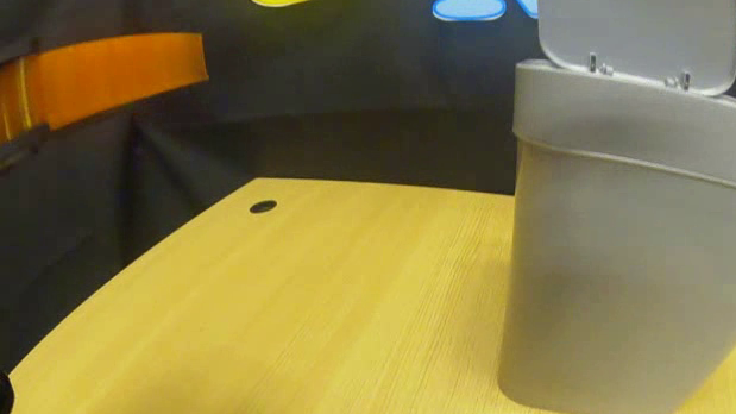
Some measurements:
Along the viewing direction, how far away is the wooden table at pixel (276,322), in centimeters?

The camera is 38.5 cm from the wooden table at pixel (276,322).

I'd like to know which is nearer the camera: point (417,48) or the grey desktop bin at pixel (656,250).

Should be the grey desktop bin at pixel (656,250).

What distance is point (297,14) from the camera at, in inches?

Roughly 23.7 in from the viewpoint.

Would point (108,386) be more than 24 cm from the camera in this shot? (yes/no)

Yes.

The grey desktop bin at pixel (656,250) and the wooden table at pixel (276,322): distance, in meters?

Roughly 0.361 m.

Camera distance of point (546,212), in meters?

That's 0.181 m.

